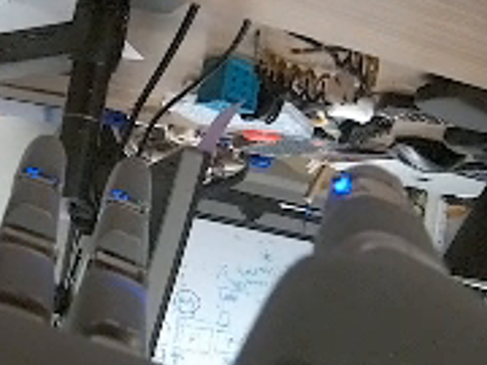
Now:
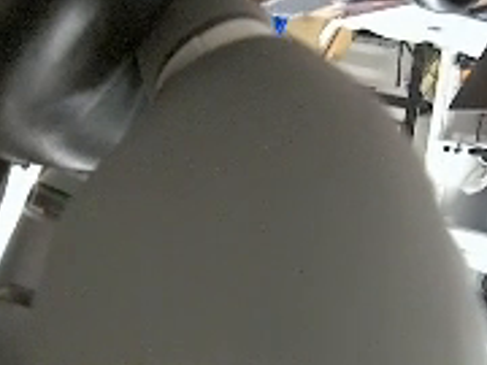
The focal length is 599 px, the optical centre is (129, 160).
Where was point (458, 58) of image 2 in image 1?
[444, 196]
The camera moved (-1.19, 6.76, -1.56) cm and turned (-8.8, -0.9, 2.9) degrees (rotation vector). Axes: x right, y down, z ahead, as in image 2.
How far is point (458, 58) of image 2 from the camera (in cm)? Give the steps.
Match in image 1: (444, 196)
Lens distortion: small, but non-square pixels can throw off triangulation
Depth by eye ≈ 247.4 cm
